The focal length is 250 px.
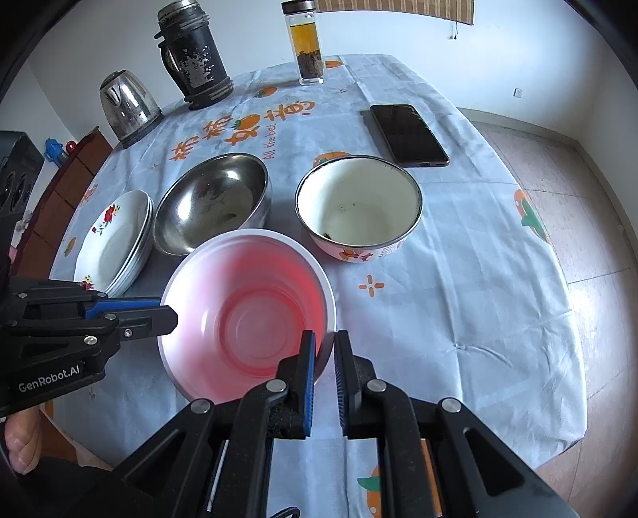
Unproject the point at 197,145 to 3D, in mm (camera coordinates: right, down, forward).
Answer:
(-232, -241, 369)

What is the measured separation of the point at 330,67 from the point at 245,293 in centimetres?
64.1

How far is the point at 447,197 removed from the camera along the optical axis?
0.796 feet

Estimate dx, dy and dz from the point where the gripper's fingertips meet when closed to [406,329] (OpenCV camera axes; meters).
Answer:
(0.070, 0.009, 0.062)

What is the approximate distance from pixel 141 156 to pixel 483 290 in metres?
0.699

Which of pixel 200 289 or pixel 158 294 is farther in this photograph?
pixel 158 294

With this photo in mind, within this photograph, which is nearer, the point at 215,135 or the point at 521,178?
the point at 215,135

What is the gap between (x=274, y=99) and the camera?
407 mm

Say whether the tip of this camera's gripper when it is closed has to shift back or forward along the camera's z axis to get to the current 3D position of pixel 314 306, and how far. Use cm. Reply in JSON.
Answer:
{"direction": "forward", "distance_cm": 2.5}

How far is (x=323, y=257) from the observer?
0.229 meters

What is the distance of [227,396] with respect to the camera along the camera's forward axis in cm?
14.3

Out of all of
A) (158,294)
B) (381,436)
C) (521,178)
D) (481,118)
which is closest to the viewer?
(381,436)

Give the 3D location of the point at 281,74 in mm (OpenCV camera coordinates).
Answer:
(-110, -547, 497)

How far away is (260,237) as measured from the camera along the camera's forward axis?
0.155 meters

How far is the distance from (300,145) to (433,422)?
34.6 cm

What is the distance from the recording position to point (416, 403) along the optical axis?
0.242 feet

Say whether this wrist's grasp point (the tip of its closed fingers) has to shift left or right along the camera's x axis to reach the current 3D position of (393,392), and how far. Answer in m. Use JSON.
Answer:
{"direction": "right", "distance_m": 0.024}

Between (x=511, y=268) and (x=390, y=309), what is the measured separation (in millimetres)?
142

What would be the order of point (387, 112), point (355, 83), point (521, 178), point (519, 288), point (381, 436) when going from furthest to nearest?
1. point (521, 178)
2. point (355, 83)
3. point (387, 112)
4. point (519, 288)
5. point (381, 436)

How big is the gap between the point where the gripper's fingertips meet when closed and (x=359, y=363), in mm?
35

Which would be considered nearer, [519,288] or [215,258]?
[215,258]

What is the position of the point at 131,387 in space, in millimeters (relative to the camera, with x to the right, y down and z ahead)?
(-215, 128, 193)

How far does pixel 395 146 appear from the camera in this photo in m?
0.280

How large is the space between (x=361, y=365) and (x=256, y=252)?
0.105 meters

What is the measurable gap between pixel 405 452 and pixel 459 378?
0.155 meters

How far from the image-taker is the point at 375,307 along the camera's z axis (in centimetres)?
20.3

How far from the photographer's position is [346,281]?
8.52 inches
